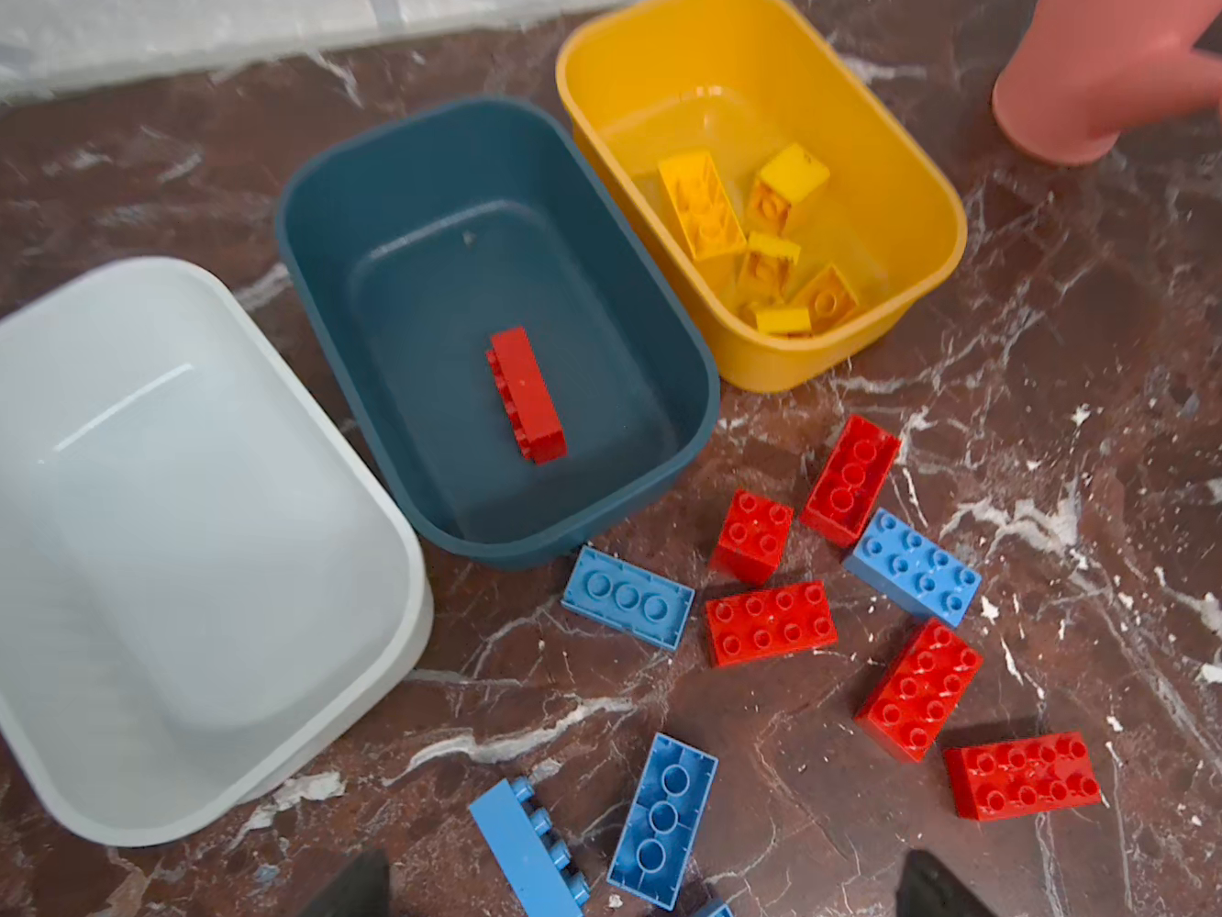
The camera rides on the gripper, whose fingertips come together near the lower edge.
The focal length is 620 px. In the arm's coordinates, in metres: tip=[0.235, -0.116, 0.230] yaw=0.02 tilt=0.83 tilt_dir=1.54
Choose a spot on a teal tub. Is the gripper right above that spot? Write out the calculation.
Teal tub: pixel (432, 230)
Spot straight below the gripper: (612, 824)
Offset right in the image ~ -0.117 m
Offset up in the image ~ 0.325 m
Image right, in the arm's axes = (cos(yaw), sin(yaw)) = (cos(0.02), sin(0.02)) = (1.000, 0.020)
Image up, in the arm's axes = (-sin(yaw), cos(yaw)) = (-0.020, 1.000)
Move = offset right * image right + offset up * image up = -0.117 * (1.000, 0.020) + 0.325 * (-0.020, 1.000) = (-0.124, 0.323) m
Target = tip + move = (0.235, -0.116) + (-0.124, 0.323) = (0.111, 0.207) m
Length of the move = sqrt((-0.124)**2 + 0.323**2) = 0.346 m
Lined up (within 0.02 m)? 0.346 >= 0.02, so no
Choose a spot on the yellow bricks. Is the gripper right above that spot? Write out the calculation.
Yellow bricks: pixel (703, 203)
Spot straight below the gripper: (612, 824)
Offset right in the image ~ 0.048 m
Offset up in the image ~ 0.304 m
Image right, in the arm's axes = (cos(yaw), sin(yaw)) = (cos(0.02), sin(0.02)) = (1.000, 0.020)
Image up, in the arm's axes = (-sin(yaw), cos(yaw)) = (-0.020, 1.000)
Move = offset right * image right + offset up * image up = 0.048 * (1.000, 0.020) + 0.304 * (-0.020, 1.000) = (0.042, 0.305) m
Target = tip + move = (0.235, -0.116) + (0.042, 0.305) = (0.277, 0.189) m
Length of the move = sqrt(0.042**2 + 0.305**2) = 0.308 m
Lined up (within 0.02 m)? 0.308 >= 0.02, so no
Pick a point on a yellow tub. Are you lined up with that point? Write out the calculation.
Yellow tub: pixel (909, 180)
Spot straight below the gripper: (612, 824)
Offset right in the image ~ 0.172 m
Offset up in the image ~ 0.327 m
Image right, in the arm's axes = (cos(yaw), sin(yaw)) = (cos(0.02), sin(0.02)) = (1.000, 0.020)
Image up, in the arm's axes = (-sin(yaw), cos(yaw)) = (-0.020, 1.000)
Move = offset right * image right + offset up * image up = 0.172 * (1.000, 0.020) + 0.327 * (-0.020, 1.000) = (0.165, 0.330) m
Target = tip + move = (0.235, -0.116) + (0.165, 0.330) = (0.400, 0.214) m
Length of the move = sqrt(0.165**2 + 0.330**2) = 0.369 m
Lined up (within 0.02 m)? 0.369 >= 0.02, so no
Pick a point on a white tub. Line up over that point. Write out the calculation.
White tub: pixel (148, 561)
Spot straight below the gripper: (612, 824)
Offset right in the image ~ -0.245 m
Offset up in the image ~ 0.122 m
Image right, in the arm's axes = (cos(yaw), sin(yaw)) = (cos(0.02), sin(0.02)) = (1.000, 0.020)
Image up, in the arm's axes = (-sin(yaw), cos(yaw)) = (-0.020, 1.000)
Move = offset right * image right + offset up * image up = -0.245 * (1.000, 0.020) + 0.122 * (-0.020, 1.000) = (-0.247, 0.117) m
Target = tip + move = (0.235, -0.116) + (-0.247, 0.117) = (-0.012, 0.001) m
Length of the move = sqrt((-0.247)**2 + 0.117**2) = 0.273 m
Already lined up (within 0.02 m)? 0.273 >= 0.02, so no
